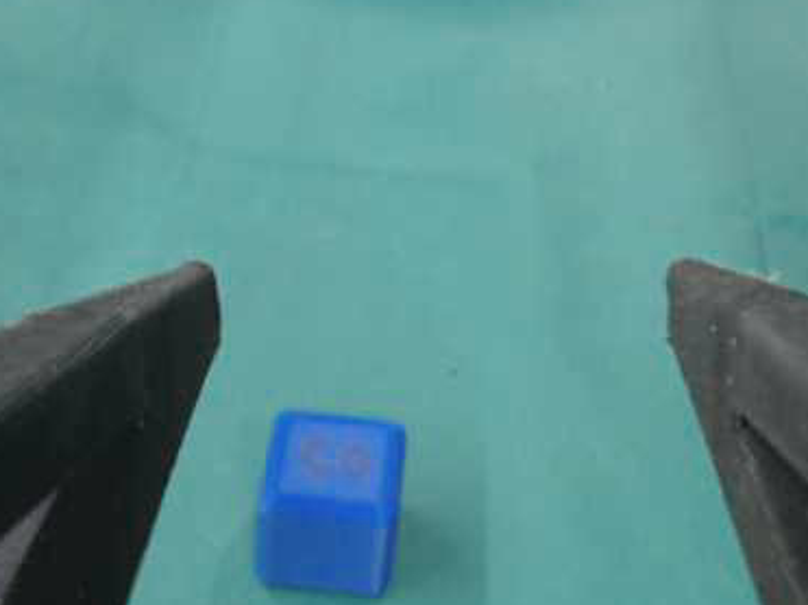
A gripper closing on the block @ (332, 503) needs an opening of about 40 millimetres.
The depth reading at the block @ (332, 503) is 399 millimetres.
